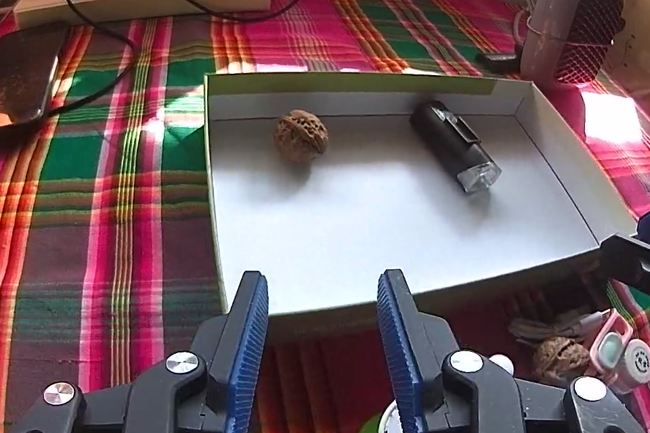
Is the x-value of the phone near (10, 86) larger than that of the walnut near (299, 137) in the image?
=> No.
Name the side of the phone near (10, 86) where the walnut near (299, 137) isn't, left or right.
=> Left.
